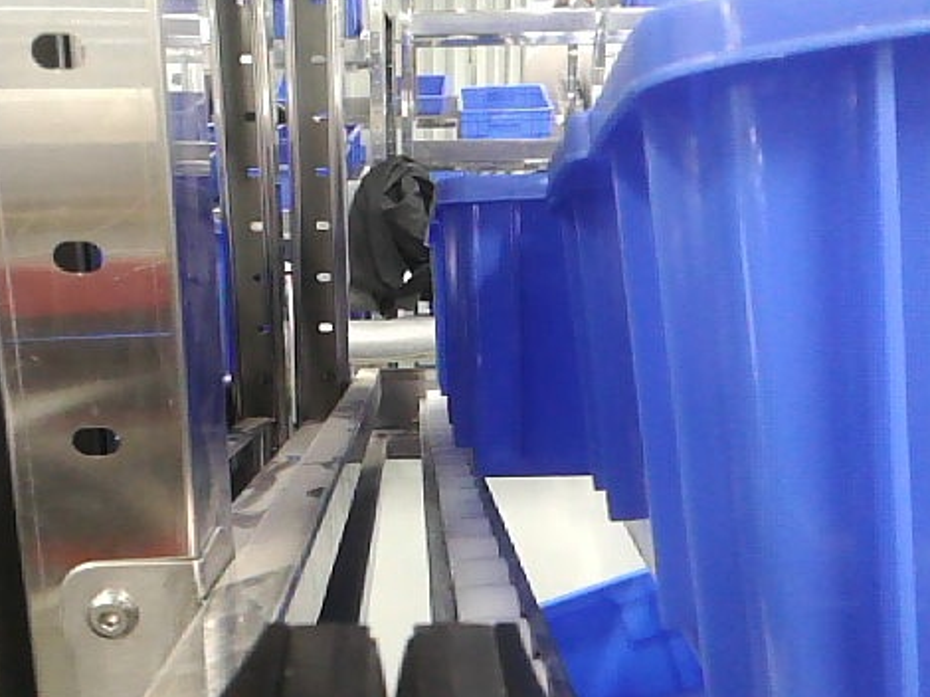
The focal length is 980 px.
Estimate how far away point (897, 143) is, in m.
0.18
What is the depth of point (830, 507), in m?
0.20
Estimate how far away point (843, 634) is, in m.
0.20
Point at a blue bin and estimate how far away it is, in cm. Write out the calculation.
Pixel: (505, 327)
Endpoints: (490, 174), (520, 474)
Apparent size = √((520 - 490)² + (474 - 174)²) = 301 px
Physical size ≈ 16.6 cm
Distance = focal length × physical size / apparent size = 980 × 16.6 / 301 = 54.0 cm
